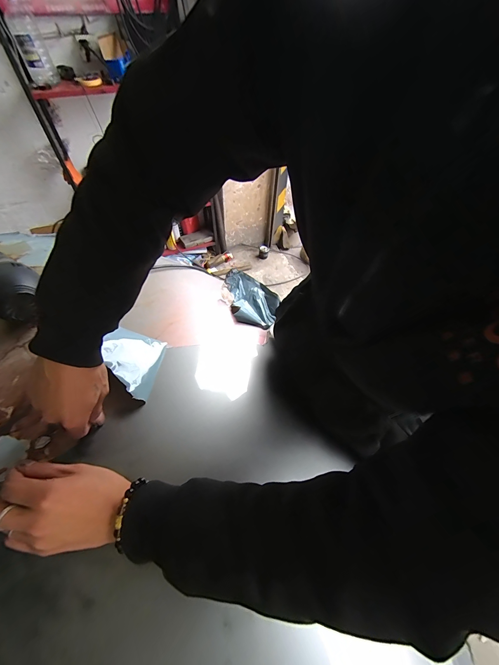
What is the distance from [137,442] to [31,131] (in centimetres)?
157.4

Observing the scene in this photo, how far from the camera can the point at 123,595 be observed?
0.908 ft

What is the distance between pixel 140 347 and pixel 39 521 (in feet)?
0.841

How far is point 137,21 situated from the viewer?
109.1cm

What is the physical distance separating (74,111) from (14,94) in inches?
8.33

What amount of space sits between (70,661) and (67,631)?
0.021 meters

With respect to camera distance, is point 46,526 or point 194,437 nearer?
point 46,526

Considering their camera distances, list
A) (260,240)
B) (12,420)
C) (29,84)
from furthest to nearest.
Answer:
1. (260,240)
2. (29,84)
3. (12,420)

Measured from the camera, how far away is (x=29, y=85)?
3.489 feet

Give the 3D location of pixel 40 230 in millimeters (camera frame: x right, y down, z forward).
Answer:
(-1224, -601, 1593)

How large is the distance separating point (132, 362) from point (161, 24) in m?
1.526

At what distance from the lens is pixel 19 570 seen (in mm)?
270

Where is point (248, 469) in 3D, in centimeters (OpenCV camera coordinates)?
(-0.3, 24.8, 49.2)

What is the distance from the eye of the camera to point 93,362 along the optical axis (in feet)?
0.990

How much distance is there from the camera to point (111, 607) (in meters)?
0.268

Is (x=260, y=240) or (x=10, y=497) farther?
(x=260, y=240)

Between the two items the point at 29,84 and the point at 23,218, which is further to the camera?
the point at 23,218

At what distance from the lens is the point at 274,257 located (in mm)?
2136

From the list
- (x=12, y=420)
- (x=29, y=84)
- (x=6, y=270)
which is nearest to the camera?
(x=12, y=420)

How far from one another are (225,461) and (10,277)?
1.541 ft

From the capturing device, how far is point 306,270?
7.002 ft

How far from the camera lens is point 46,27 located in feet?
3.321

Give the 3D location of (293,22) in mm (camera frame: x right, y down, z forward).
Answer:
(35, -249, 218)
